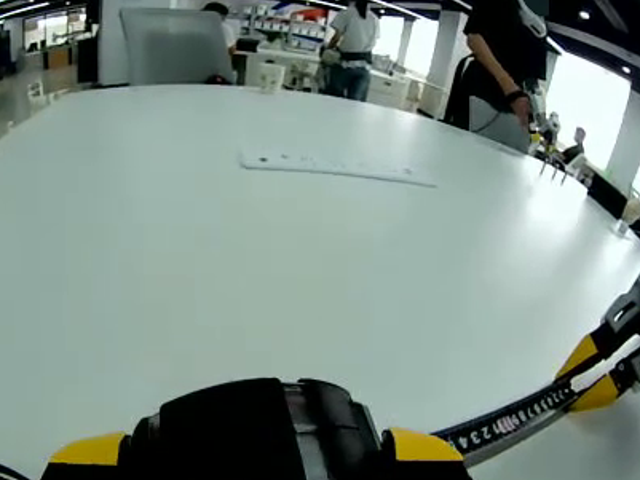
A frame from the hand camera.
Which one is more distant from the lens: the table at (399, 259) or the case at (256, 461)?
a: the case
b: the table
b

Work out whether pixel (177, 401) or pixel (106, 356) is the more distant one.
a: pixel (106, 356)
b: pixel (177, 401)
a

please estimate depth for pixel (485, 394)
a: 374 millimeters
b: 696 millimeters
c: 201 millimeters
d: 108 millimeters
c

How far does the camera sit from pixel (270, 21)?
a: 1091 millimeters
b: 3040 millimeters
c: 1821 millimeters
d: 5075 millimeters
d

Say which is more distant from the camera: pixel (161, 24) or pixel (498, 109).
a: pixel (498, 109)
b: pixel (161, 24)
a

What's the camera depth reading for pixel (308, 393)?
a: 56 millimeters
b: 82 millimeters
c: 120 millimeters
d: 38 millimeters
b

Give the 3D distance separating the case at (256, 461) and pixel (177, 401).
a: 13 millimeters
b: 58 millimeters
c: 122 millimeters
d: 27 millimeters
d

